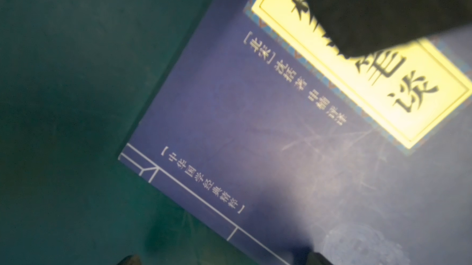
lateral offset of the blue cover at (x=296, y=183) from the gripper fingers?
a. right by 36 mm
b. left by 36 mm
a.
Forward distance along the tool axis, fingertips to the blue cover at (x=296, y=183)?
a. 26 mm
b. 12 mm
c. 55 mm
b.
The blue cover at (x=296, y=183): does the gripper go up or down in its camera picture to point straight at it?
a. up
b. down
a.
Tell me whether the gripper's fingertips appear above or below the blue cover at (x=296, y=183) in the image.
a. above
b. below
b.
